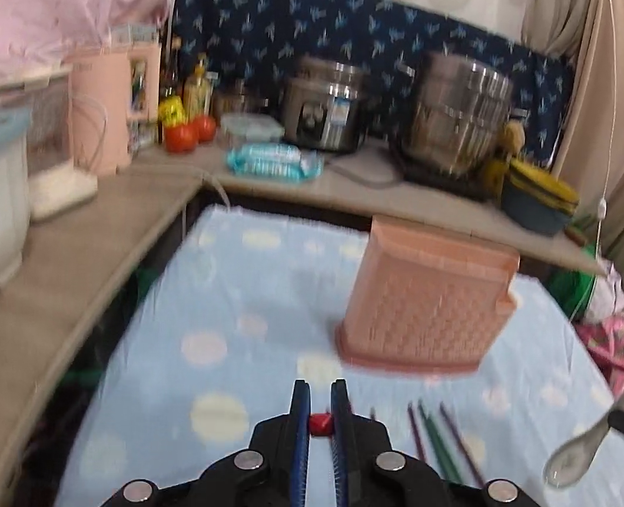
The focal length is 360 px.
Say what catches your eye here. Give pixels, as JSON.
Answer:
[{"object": "red chopstick", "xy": [320, 424]}]

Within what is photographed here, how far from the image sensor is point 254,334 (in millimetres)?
384

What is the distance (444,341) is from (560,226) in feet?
2.42

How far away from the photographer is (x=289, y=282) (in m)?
0.48

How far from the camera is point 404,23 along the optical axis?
1.00 metres

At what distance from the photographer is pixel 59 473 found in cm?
21.1

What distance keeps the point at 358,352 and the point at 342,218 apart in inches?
17.40

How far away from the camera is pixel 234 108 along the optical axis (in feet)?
3.46

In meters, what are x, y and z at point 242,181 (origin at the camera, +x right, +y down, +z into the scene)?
(-0.142, -0.150, 0.725)

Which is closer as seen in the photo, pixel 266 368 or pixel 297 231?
pixel 266 368

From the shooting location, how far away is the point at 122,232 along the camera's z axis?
0.44 meters

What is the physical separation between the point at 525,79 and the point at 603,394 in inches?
43.57

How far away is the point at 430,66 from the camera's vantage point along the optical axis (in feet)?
2.72

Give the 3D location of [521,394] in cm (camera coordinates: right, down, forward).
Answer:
(26.6, 17.1, 37.6)

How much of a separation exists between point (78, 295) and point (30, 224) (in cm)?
21.4

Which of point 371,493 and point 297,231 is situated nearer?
point 371,493

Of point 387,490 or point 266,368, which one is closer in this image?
point 387,490

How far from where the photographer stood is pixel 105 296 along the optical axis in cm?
33.8
